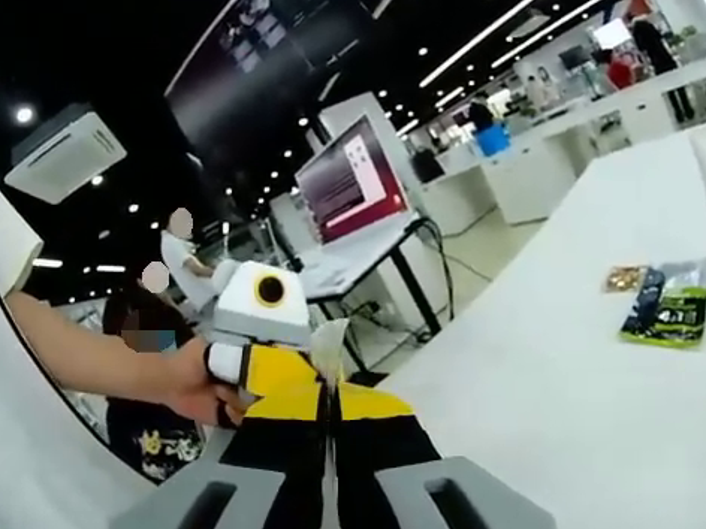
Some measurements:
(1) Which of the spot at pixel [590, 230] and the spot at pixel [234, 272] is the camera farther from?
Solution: the spot at pixel [590, 230]
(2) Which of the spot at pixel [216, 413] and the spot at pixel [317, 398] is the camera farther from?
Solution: the spot at pixel [216, 413]
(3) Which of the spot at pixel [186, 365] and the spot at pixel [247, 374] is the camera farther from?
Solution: the spot at pixel [186, 365]
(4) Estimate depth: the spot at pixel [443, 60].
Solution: 448.0 centimetres
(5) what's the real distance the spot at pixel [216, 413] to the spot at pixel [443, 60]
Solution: 584.0 centimetres
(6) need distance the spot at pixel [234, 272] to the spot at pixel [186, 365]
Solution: 9.3 centimetres
